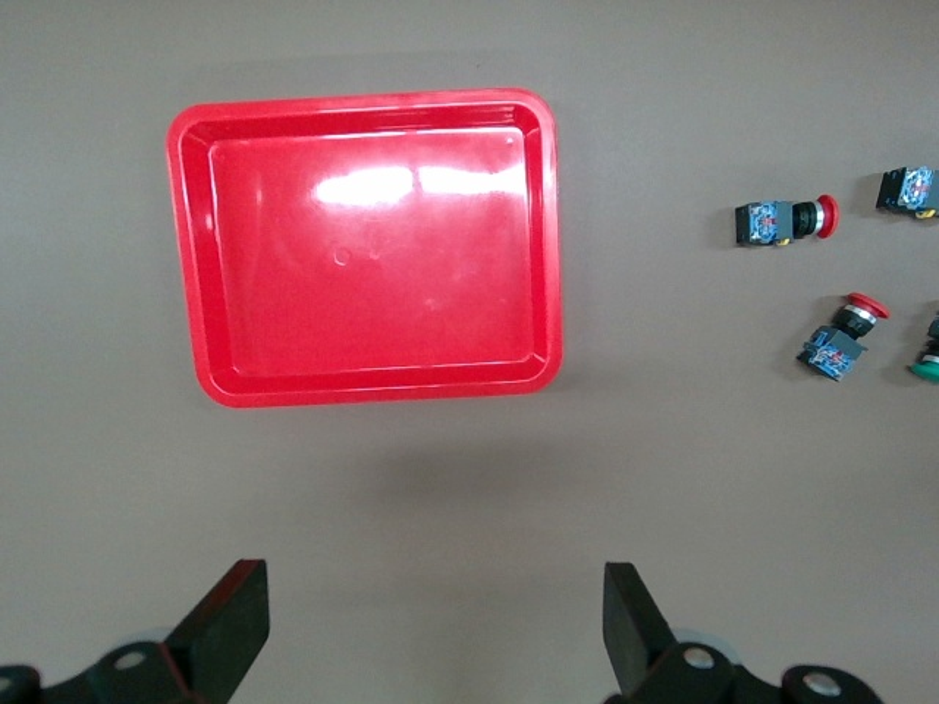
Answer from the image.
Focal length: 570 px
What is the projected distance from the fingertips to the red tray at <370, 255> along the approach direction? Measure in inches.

That'd be 14.5in.

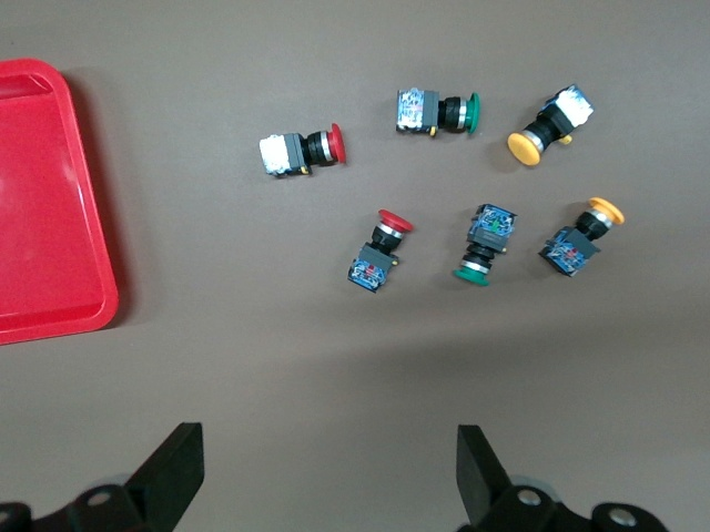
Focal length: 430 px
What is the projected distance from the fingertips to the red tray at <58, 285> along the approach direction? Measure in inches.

That'd be 11.5in.

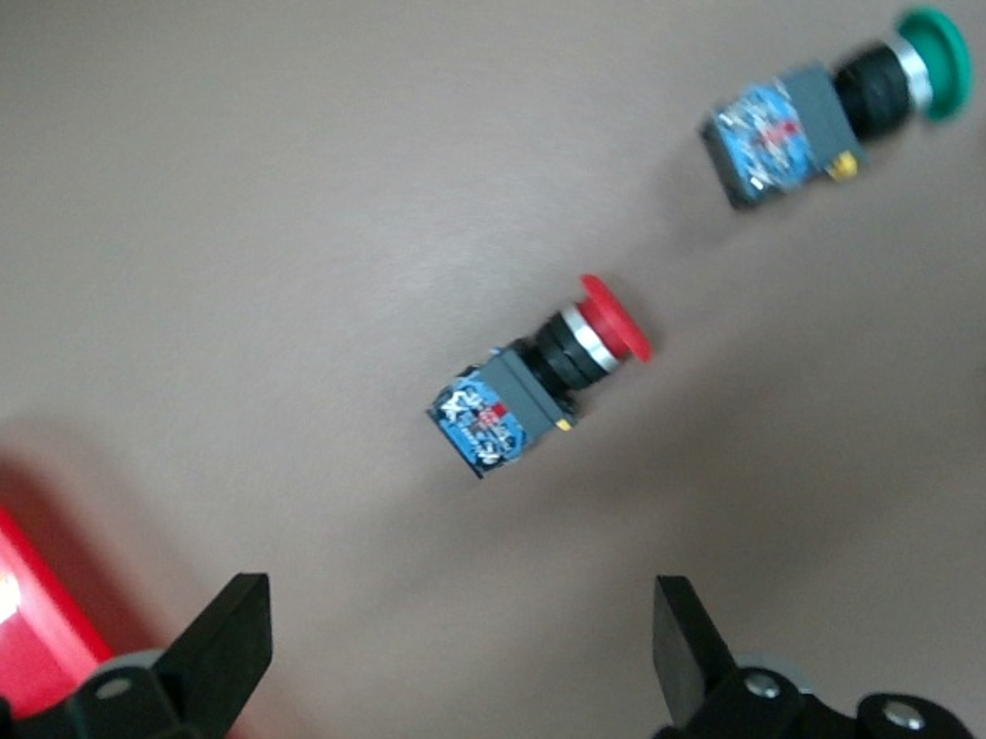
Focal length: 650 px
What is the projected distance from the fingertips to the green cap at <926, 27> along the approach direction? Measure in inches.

That'd be 2.2in.

